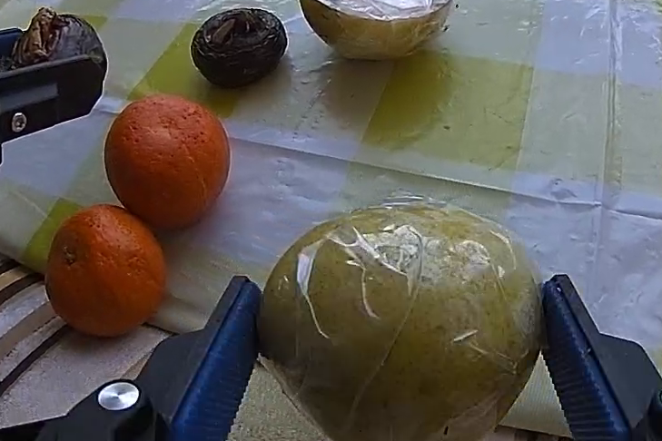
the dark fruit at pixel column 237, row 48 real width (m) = 0.040
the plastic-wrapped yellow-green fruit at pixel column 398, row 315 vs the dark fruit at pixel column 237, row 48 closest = plastic-wrapped yellow-green fruit
